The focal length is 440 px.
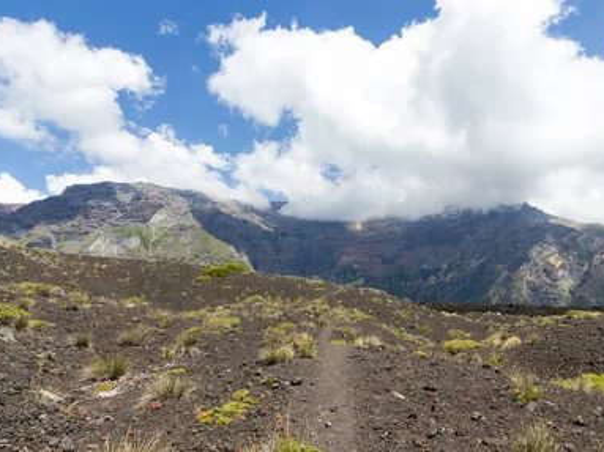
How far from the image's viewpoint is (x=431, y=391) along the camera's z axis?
1168 centimetres

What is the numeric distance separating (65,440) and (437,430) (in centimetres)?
703

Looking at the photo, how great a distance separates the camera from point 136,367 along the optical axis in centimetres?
1535

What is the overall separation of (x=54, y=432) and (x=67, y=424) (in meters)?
0.50

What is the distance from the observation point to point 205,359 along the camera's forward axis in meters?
16.1

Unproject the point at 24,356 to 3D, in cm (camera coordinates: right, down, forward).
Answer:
(-789, 380, 1393)

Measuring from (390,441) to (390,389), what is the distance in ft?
10.8

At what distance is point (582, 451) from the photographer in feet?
25.6

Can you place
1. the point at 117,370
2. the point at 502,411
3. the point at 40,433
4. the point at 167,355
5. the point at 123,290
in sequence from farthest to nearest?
the point at 123,290 → the point at 167,355 → the point at 117,370 → the point at 502,411 → the point at 40,433

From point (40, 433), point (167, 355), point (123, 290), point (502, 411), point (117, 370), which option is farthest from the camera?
point (123, 290)

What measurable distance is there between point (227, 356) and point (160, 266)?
3355cm

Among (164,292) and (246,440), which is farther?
(164,292)

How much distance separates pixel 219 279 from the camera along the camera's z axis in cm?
4314

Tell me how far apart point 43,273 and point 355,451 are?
35.2 meters

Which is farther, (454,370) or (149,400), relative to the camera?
(454,370)

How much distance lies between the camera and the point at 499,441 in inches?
333

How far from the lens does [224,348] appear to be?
17.9m

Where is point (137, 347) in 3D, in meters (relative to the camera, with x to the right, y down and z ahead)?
(-6.34, 4.81, 18.42)

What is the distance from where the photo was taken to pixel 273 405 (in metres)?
10.5

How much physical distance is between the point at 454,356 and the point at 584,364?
249 inches

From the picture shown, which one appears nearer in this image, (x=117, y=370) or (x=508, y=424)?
(x=508, y=424)

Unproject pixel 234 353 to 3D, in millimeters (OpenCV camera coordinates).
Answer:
(-2453, 4812, 16994)

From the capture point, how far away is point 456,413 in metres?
10.1
